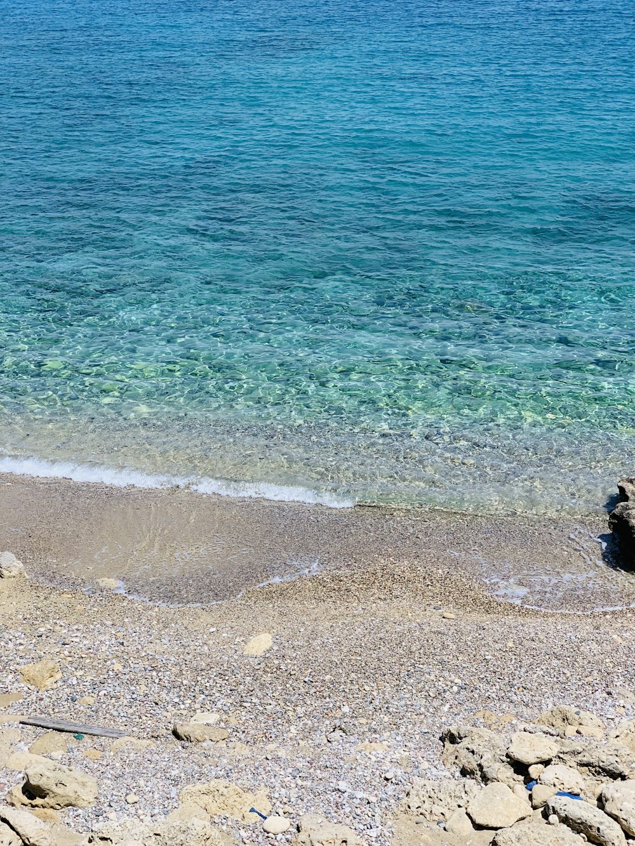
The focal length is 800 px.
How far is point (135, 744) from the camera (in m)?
6.992
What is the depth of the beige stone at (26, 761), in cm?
671.5
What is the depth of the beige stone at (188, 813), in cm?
613.7
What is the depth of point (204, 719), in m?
7.350
